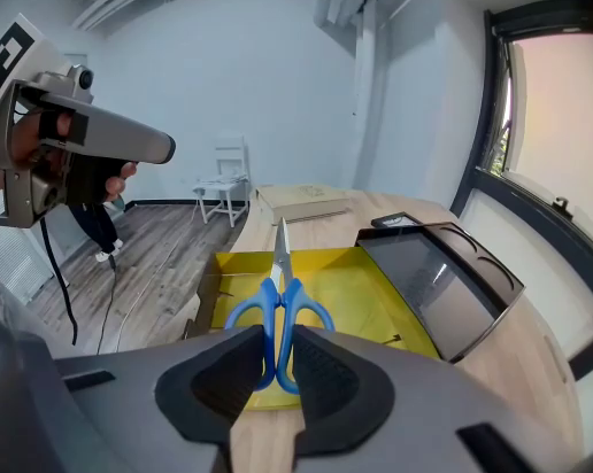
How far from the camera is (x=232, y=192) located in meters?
1.948

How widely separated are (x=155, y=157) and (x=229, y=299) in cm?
19.9

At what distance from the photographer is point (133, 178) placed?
183.0 cm

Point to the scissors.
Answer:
(277, 315)

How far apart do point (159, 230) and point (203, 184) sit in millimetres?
769

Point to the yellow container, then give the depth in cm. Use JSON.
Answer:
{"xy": [372, 315], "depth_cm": 22.0}

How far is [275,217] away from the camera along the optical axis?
401mm

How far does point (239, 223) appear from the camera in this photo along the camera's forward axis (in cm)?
180.6

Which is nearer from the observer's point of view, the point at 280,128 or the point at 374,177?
the point at 374,177

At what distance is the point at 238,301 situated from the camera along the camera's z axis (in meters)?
0.227

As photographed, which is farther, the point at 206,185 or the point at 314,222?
the point at 206,185

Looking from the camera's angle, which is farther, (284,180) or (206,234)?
(284,180)

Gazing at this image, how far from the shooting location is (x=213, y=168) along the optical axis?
1810mm

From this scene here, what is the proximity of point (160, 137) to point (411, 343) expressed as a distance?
31.8 cm

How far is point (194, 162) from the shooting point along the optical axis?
1768mm

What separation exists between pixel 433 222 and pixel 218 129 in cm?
198.0

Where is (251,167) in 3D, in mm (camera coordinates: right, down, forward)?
(-488, -770, 1800)

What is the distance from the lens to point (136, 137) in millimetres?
79

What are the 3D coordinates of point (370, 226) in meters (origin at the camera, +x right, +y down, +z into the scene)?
(0.190, -0.025, 0.433)
